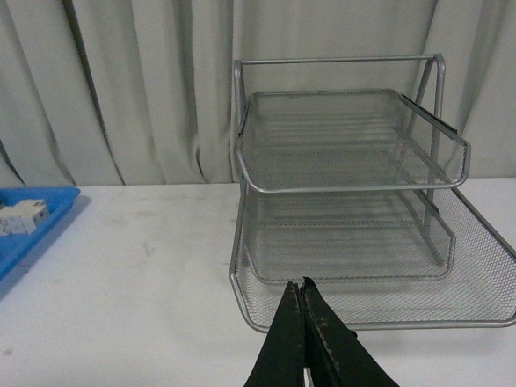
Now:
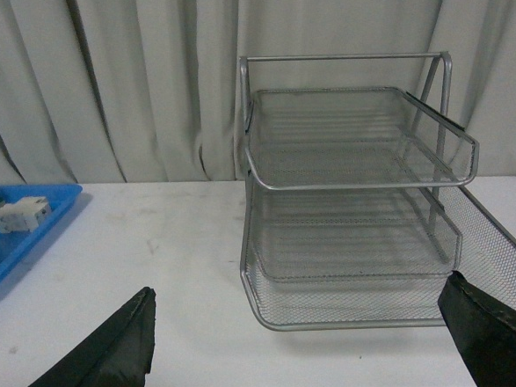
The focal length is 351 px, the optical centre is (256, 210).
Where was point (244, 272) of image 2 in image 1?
[234, 274]
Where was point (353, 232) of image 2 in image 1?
[349, 234]
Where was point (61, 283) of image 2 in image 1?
[57, 285]
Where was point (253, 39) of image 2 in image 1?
[248, 42]
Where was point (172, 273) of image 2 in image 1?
[167, 276]
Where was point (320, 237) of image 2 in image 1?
[315, 240]
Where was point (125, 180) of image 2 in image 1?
[123, 183]
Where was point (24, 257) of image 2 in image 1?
[21, 259]
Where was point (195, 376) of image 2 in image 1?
[187, 377]
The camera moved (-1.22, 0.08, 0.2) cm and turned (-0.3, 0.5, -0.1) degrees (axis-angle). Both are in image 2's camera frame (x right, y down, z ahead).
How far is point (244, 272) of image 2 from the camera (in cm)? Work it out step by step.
Match in image 1: (234, 274)
Lens distortion: small
With the camera's turn undone = (234, 274) rotated by (0.3, -0.5, 0.1) degrees = (231, 272)
Shift in x = 231 - 244 = -13 px
Pixels from centre = 231 - 256 = -25 px
Depth = (focal length * move right - pixels from centre * move ahead) / shift = (351 * (-1.22) - (-25) * 0.2) / (-13) = (-428.22 - (-5)) / (-13) = -423.22 / (-13) = 32.6 cm
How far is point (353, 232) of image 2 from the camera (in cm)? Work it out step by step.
Match in image 1: (349, 234)
Lens distortion: small
With the camera's turn undone = (349, 234) rotated by (0.3, -0.5, 0.1) degrees = (346, 232)
Shift in x = 346 - 353 = -7 px, too small to triangulate
Depth by eye ~ 57.0 cm
